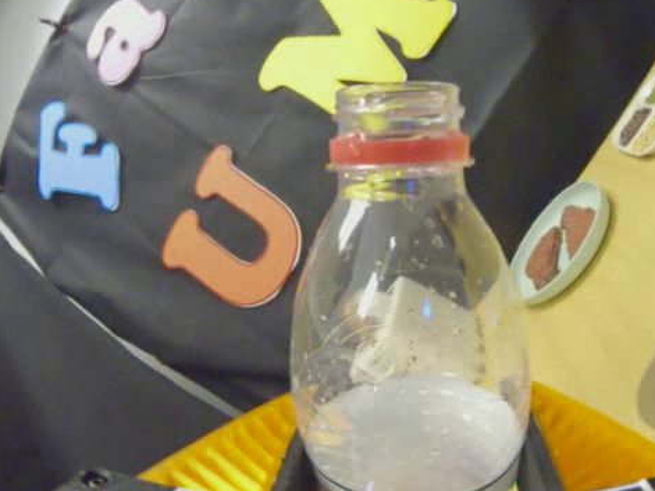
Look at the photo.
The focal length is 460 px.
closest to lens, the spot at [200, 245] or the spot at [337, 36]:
spot at [337, 36]
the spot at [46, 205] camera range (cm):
103
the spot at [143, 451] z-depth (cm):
78
